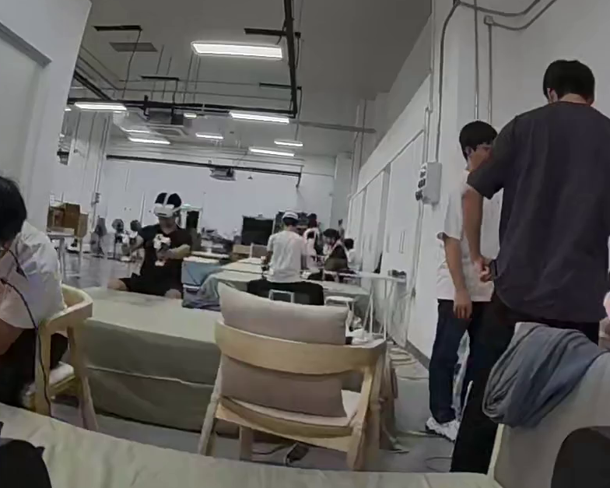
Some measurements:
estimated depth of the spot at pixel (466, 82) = 3.56 m
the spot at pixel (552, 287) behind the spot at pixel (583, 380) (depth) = 0.51 m
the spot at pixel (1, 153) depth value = 2.82 m
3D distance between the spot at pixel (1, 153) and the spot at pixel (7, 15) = 1.04 m
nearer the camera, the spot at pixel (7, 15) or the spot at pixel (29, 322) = The spot at pixel (29, 322)
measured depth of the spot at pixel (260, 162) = 7.88 m
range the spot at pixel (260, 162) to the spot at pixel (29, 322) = 7.00 m
